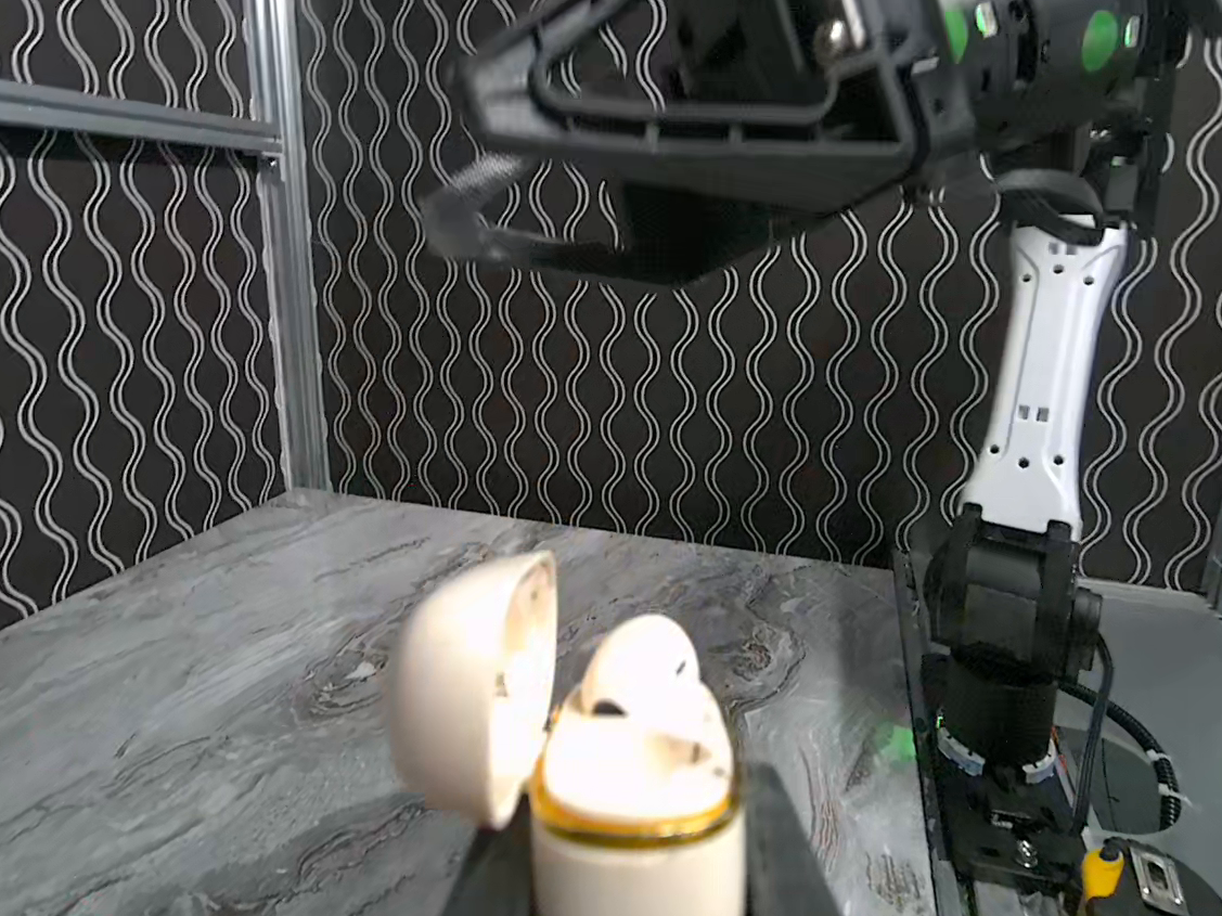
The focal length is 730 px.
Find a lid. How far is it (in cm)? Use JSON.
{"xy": [468, 673], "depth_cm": 7.7}
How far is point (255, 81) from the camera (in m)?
0.848
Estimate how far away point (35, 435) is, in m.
0.650
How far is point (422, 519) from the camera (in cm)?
82.7
